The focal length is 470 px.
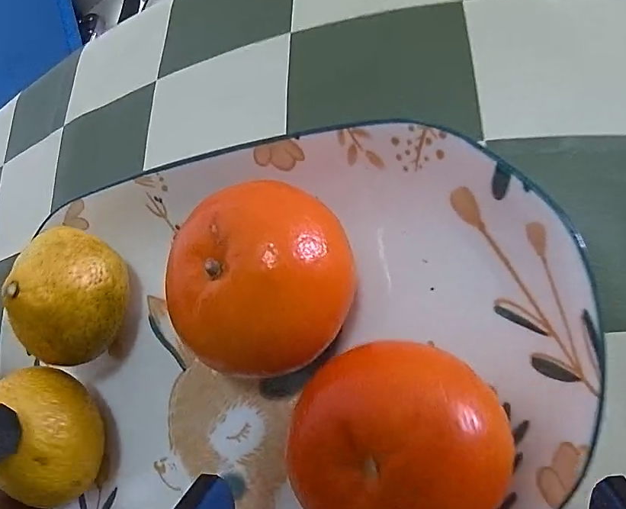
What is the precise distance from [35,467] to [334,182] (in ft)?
0.52

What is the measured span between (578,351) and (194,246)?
4.51 inches

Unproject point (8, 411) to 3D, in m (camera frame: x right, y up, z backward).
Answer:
(-0.123, -0.052, -0.149)

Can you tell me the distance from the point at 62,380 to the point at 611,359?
214 mm

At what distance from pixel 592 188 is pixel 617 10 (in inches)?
3.65

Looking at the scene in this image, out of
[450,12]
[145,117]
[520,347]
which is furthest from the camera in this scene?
[145,117]

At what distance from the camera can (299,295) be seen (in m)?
0.13

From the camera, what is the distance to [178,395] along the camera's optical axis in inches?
7.23

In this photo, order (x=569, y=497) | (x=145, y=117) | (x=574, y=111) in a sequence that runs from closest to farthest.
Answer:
(x=569, y=497)
(x=574, y=111)
(x=145, y=117)

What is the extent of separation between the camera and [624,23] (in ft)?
0.50

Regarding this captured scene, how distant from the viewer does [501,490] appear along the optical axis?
10.0 cm

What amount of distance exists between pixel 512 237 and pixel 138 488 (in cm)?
18.3

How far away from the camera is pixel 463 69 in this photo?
0.17 metres

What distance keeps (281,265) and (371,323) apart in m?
0.05

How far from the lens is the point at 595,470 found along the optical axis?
0.12m

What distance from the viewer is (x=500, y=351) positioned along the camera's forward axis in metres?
0.14

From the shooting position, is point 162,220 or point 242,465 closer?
point 242,465

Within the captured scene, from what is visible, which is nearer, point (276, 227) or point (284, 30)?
point (276, 227)

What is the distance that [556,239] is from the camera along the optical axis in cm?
12.3

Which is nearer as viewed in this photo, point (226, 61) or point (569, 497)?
point (569, 497)

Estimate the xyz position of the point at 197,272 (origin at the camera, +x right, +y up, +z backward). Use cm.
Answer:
(-3.3, -0.4, -13.3)

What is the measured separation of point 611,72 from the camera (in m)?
0.15

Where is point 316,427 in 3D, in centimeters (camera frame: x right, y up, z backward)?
(0.0, -4.2, -11.0)
